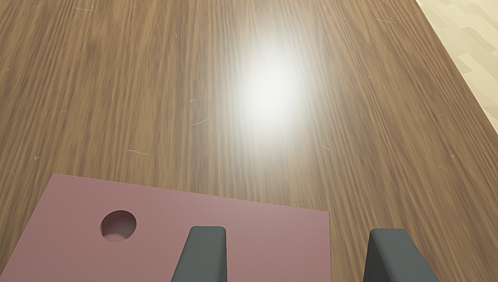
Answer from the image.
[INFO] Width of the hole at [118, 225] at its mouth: 1.6 cm
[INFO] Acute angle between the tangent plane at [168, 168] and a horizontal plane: 0°
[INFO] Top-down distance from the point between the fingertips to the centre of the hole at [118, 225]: 7.6 cm
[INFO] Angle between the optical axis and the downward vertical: 40°
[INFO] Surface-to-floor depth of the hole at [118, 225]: 0.7 cm
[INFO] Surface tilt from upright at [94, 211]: 90°
